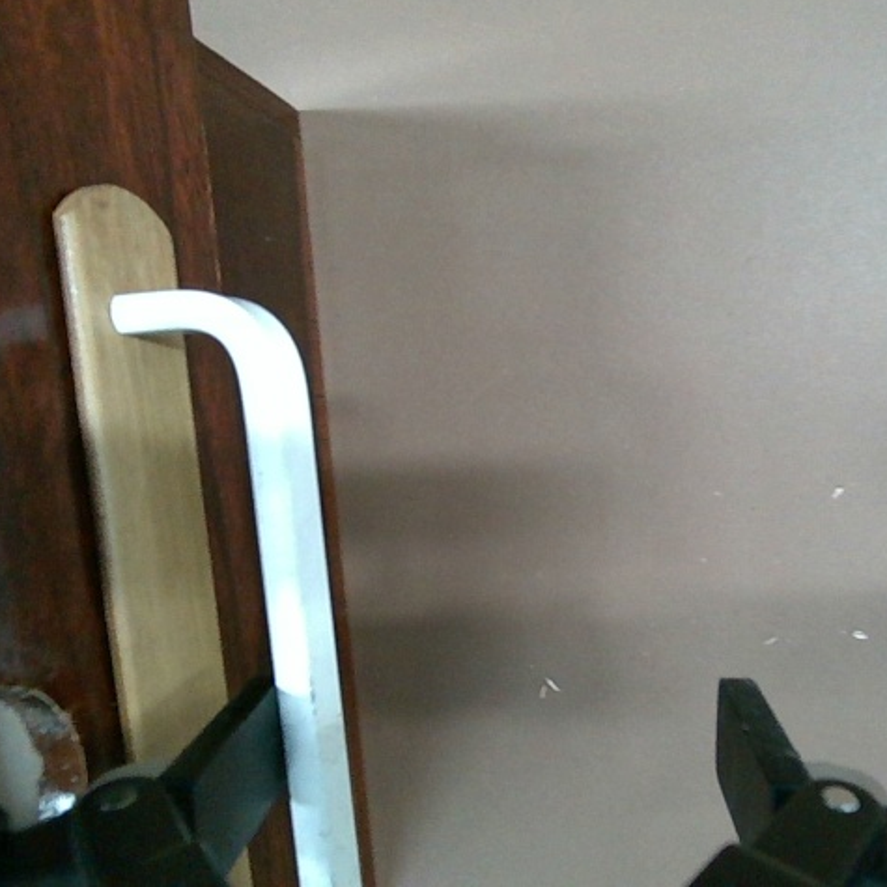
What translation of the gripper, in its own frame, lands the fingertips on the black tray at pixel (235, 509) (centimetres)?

This image doesn't seem to have a black tray in it.

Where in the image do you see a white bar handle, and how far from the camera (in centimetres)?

(294, 551), 13.2 cm

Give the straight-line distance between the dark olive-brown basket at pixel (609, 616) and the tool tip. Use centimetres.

I'd need a view that shows the dark olive-brown basket, and this one doesn't.

